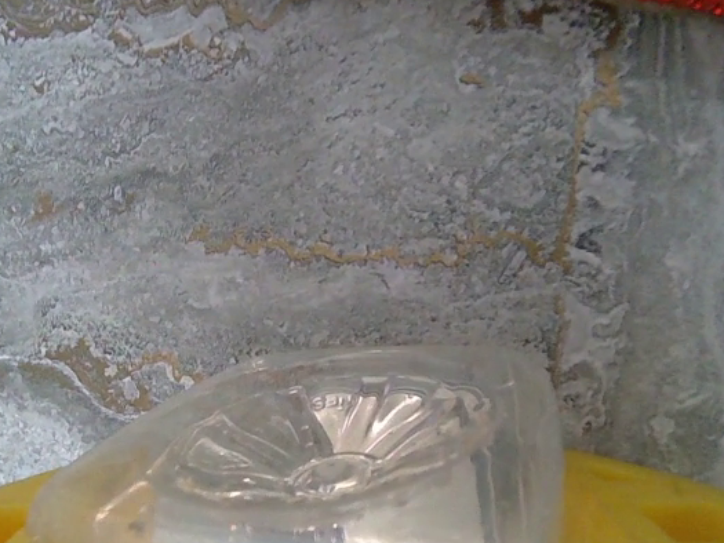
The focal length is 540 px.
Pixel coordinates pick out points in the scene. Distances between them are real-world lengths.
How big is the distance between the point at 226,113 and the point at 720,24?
0.278 feet

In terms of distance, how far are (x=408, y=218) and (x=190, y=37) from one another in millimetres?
59

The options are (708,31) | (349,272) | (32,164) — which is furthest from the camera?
(32,164)

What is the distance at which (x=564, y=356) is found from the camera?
93mm

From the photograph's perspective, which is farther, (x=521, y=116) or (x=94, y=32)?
(x=94, y=32)

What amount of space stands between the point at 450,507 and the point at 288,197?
62 mm

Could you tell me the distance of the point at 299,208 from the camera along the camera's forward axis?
10.6 centimetres

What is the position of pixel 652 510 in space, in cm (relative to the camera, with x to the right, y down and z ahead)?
(3.8, 3.1, 7.0)

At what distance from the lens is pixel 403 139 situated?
0.319 ft

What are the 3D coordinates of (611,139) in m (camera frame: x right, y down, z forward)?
(0.039, -0.021, 0.086)

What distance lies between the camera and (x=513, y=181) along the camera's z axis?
92mm

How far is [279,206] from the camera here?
0.107m

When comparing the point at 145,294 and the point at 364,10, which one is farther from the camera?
the point at 145,294

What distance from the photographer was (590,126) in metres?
0.087

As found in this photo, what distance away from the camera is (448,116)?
9.4cm

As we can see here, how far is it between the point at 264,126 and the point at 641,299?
7.5cm

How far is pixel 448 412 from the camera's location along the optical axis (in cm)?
9.2

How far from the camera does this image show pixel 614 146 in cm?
8.6

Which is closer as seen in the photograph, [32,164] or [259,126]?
[259,126]

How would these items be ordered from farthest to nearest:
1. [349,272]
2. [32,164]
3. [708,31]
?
1. [32,164]
2. [349,272]
3. [708,31]

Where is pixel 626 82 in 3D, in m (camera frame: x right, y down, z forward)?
(0.041, -0.029, 0.084)

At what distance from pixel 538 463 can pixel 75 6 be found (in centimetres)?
13.4
